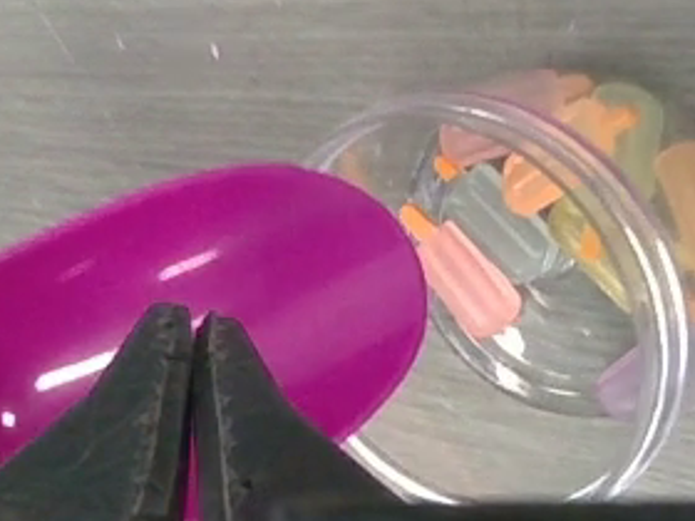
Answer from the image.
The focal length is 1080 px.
How distant is the point at column 495, row 251 from the point at column 351, row 489, in millimeters?
Looks like 165 mm.

distance from camera to the point at column 351, row 489, in millimeters?
Roughly 87 mm from the viewpoint.

whether the point at column 599, row 413 is farther from the viewer than the point at column 174, row 363
Answer yes or no.
yes

How far into the scene is the point at column 26, row 405, counting from the camera, in millimeters?
168 mm, roughly.

Are the camera and the point at column 552, row 11 separated by more than 470 mm? Answer yes or no.
no

So how far away from us is the point at column 495, row 251 in this picture, in millimeters?
Close to 248 mm.

